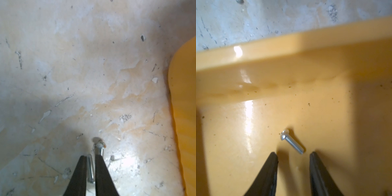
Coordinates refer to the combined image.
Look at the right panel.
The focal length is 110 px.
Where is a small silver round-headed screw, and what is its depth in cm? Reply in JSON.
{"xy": [292, 143], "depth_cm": 9.5}
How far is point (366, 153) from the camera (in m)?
0.094
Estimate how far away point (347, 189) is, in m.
0.097
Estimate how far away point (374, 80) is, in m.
0.091
